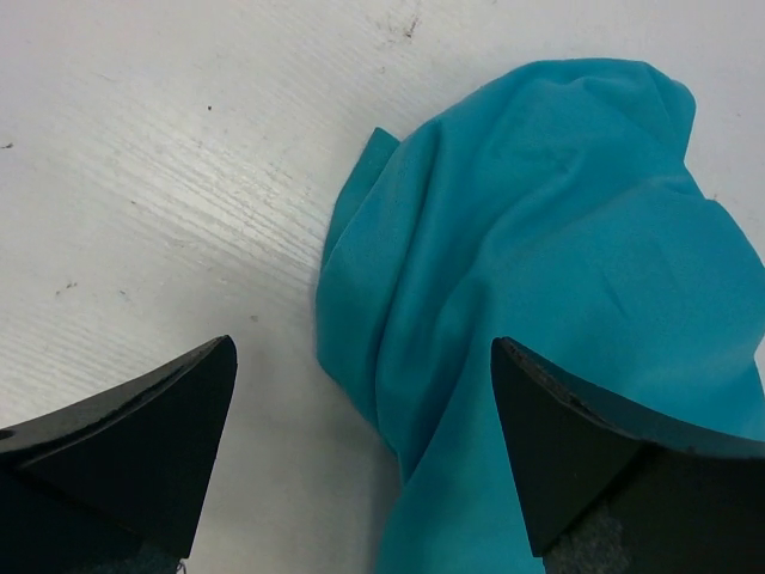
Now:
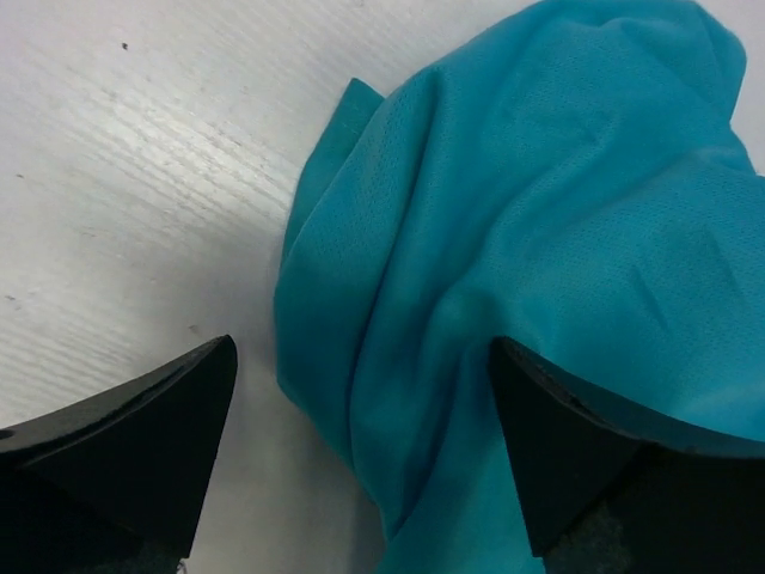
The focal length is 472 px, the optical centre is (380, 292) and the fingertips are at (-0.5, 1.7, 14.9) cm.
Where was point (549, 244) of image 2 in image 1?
[529, 252]
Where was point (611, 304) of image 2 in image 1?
[581, 297]
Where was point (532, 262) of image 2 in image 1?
[517, 266]
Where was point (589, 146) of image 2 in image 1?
[562, 174]
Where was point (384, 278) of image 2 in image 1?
[400, 278]
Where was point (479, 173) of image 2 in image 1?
[472, 196]
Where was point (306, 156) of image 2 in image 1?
[341, 186]
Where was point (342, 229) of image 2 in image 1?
[366, 243]
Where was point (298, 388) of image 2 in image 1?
[334, 366]
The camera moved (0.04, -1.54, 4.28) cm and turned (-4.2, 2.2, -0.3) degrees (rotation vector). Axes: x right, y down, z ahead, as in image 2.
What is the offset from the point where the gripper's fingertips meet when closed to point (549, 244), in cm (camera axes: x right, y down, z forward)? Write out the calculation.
Same point in image 1: (529, 252)
Lens distortion: small
With the camera's turn undone = (529, 252) rotated by (4.2, -2.2, 0.3) degrees = (511, 218)
Shift in x = 511 − 549 = -38 px
Pixels from centre = 511 − 380 = 131 px
Depth = (focal length × move right − pixels from centre × move ahead) ÷ shift = (472 × 0.04 − 131 × 4.28) ÷ (-38) = (18.88 − 560.68) ÷ (-38) = -541.8 ÷ (-38) = 14.3 cm
Right of the camera = (x − centre x) × depth ÷ focal length = (549 − 380) × 14.3 ÷ 472 = 5.1 cm
Down from the camera = (y − centre y) × depth ÷ focal length = (244 − 292) × 14.3 ÷ 472 = -1.5 cm
From the fingertips = (right, down, depth) − fingertips = (5.1, -1.5, 14.3) − (-0.5, 1.7, 14.9) = (5.6, -3.2, -0.6) cm
Would closing now pinch that exact spot? no
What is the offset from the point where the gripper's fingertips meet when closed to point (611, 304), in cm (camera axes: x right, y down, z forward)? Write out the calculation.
Same point in image 1: (581, 297)
Lens distortion: small
With the camera's turn undone = (581, 297) rotated by (4.2, -2.2, 0.3) degrees = (560, 264)
Shift in x = 560 − 611 = -51 px
Pixels from centre = 560 − 380 = 180 px
Depth = (focal length × move right − pixels from centre × move ahead) ÷ shift = (472 × 0.04 − 180 × 4.28) ÷ (-51) = (18.88 − 770.4) ÷ (-51) = -751.52 ÷ (-51) = 14.7 cm
Right of the camera = (x − centre x) × depth ÷ focal length = (611 − 380) × 14.7 ÷ 472 = 7.2 cm
Down from the camera = (y − centre y) × depth ÷ focal length = (304 − 292) × 14.7 ÷ 472 = 0.4 cm
From the fingertips = (right, down, depth) − fingertips = (7.2, 0.4, 14.7) − (-0.5, 1.7, 14.9) = (7.7, -1.3, -0.2) cm
Would closing now pinch that exact spot? no
